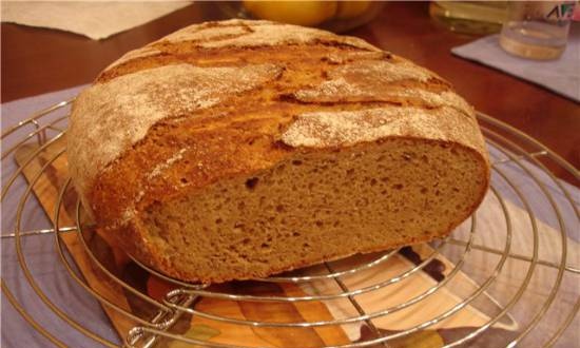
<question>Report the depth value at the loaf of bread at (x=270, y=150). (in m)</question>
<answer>I'd say 0.41 m.</answer>
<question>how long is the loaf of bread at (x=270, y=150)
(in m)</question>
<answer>Around 0.22 m, longest side.</answer>
